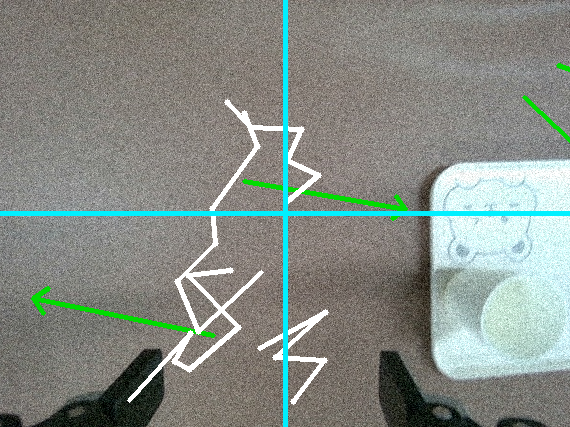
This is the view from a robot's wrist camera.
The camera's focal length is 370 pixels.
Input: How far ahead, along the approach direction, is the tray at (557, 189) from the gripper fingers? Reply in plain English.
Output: 22.9 centimetres in the pointing direction.
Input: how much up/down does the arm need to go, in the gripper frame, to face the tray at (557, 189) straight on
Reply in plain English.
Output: Nudge it 8.7 centimetres up.
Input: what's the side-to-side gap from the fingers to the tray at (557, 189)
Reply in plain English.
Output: 28.7 centimetres to the right, approximately.
